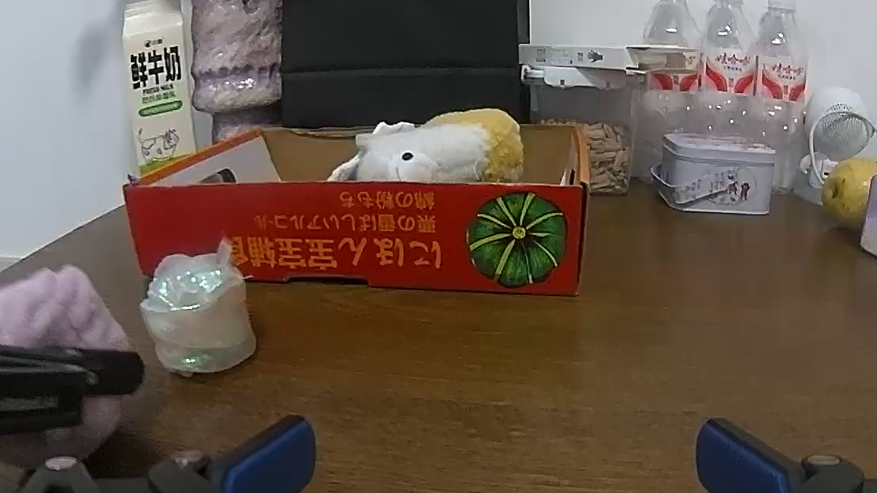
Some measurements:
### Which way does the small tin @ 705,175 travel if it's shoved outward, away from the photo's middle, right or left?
Right

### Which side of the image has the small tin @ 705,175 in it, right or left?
Right

